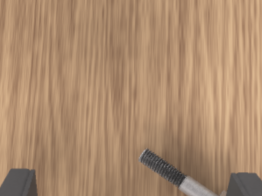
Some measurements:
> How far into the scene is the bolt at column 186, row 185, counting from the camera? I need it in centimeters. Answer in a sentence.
The bolt at column 186, row 185 appears at a camera distance of 23.1 centimeters.
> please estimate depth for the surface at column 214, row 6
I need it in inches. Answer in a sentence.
Along the camera's viewing axis, the surface at column 214, row 6 is 10.8 inches out.
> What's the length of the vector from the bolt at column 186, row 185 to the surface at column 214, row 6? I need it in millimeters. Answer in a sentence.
A straight line from the bolt at column 186, row 185 to the surface at column 214, row 6 would be 134 millimeters long.
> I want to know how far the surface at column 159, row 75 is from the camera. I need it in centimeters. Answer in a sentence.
The distance from the camera to the surface at column 159, row 75 is 27.0 centimeters.
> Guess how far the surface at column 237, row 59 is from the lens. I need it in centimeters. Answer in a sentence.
Measured from the camera, the surface at column 237, row 59 is 26.0 centimeters away.
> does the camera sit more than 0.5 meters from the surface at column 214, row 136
no
